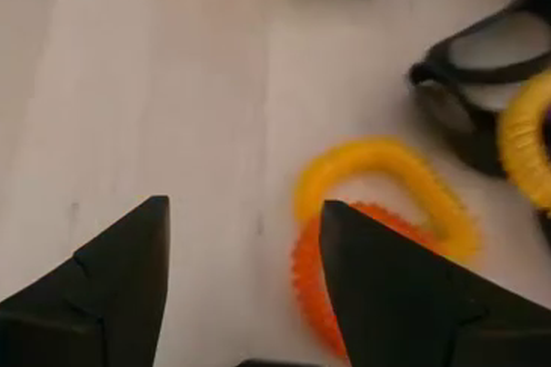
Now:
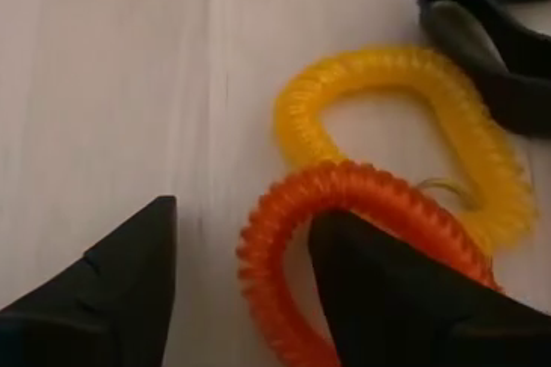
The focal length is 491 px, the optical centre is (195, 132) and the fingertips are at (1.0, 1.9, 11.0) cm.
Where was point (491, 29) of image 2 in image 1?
[461, 101]
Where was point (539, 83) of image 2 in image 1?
[487, 138]
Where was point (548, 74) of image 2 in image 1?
[493, 136]
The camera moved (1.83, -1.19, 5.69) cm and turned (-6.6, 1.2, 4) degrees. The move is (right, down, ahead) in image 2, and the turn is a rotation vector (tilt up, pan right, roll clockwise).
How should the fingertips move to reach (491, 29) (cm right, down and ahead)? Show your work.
In image 1: (461, 101)
Lens distortion: small
Corrected for the turn = (461, 101) rotated by (6.6, -1.2, -4) degrees = (447, 26)
Disparity in x = 447 − 491 = -44 px
Pixels from centre = 447 − 195 = 252 px
Depth = (focal length × move right − pixels from centre × move ahead) ÷ disparity = (491 × 1.83 − 252 × 5.69) ÷ (-44) = (898.53 − 1433.88) ÷ (-44) = -535.35 ÷ (-44) = 12.2 cm
Right of the camera = (x − centre x) × depth ÷ focal length = (491 − 195) × 12.2 ÷ 491 = 7.4 cm
Down from the camera = (y − centre y) × depth ÷ focal length = (29 − 132) × 12.2 ÷ 491 = -2.6 cm
Offset = (right, down, depth) − fingertips = (7.4, -2.6, 12.2) − (1.0, 1.9, 11.0) = (6.4, -4.5, 1.2) cm
Between the fingers? no
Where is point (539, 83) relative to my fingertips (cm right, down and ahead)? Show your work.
In image 1: (487, 138)
Lens distortion: small
Corrected for the turn = (487, 138) rotated by (6.6, -1.2, -4) degrees = (473, 62)
Disparity in x = 473 − 539 = -66 px
Pixels from centre = 473 − 195 = 278 px
Depth = (focal length × move right − pixels from centre × move ahead) ÷ disparity = (491 × 1.83 − 278 × 5.69) ÷ (-66) = (898.53 − 1581.82) ÷ (-66) = -683.29 ÷ (-66) = 10.4 cm
Right of the camera = (x − centre x) × depth ÷ focal length = (539 − 195) × 10.4 ÷ 491 = 7.3 cm
Down from the camera = (y − centre y) × depth ÷ focal length = (83 − 132) × 10.4 ÷ 491 = -1.0 cm
Offset = (right, down, depth) − fingertips = (7.3, -1.0, 10.4) − (1.0, 1.9, 11.0) = (6.3, -2.9, -0.6) cm
Between the fingers? no
